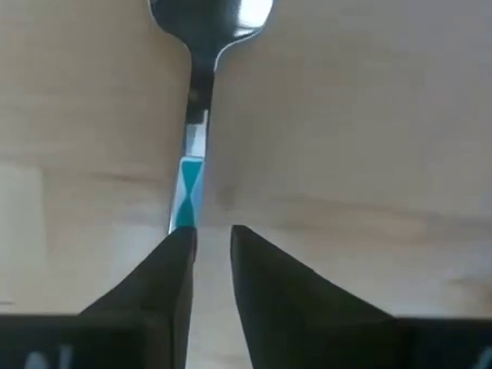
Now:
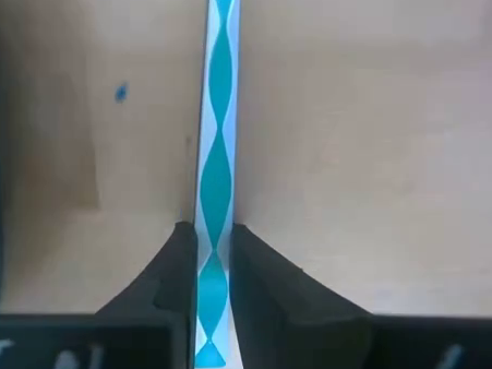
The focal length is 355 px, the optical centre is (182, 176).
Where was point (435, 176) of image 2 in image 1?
out of view
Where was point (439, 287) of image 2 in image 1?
[77, 166]
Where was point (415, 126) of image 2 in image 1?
out of view
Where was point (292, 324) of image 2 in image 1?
on the gripper
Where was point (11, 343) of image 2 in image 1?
on the gripper
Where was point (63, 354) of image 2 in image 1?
on the gripper
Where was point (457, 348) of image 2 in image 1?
on the gripper
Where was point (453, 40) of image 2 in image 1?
out of view
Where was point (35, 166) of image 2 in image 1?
out of view
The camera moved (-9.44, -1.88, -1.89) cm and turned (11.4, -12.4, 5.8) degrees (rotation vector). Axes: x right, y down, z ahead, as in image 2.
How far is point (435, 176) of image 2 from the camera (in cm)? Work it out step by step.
In image 1: out of view, so can't triangulate
Depth ~ 10.5 cm
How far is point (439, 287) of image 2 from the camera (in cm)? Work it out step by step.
In image 1: (77, 166)
Lens distortion: small
Corrected for the turn = (77, 166) rotated by (-11.4, 12.4, -5.8) degrees = (159, 243)
Shift in x = 159 - 439 = -280 px
Pixels from centre = 159 - 182 = -23 px
Depth = (focal length * move right - pixels from centre * move ahead) / shift = (355 * (-9.44) - (-23) * (-1.89)) / (-280) = (-3351.2 - 43.47) / (-280) = -3394.67 / (-280) = 12.1 cm
